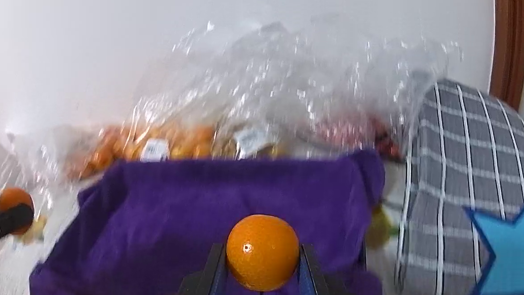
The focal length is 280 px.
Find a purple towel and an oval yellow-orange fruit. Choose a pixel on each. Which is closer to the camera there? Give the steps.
Purple towel: pixel (146, 227), depth ≈ 30.7 cm
Oval yellow-orange fruit: pixel (263, 245), depth ≈ 10.5 cm
Comparison: 10.5 < 30.7
Closer: oval yellow-orange fruit
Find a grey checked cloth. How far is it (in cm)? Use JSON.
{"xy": [474, 154], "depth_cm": 25.3}
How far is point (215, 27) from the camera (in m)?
0.395
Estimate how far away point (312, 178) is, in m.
0.305
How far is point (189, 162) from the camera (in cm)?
34.6
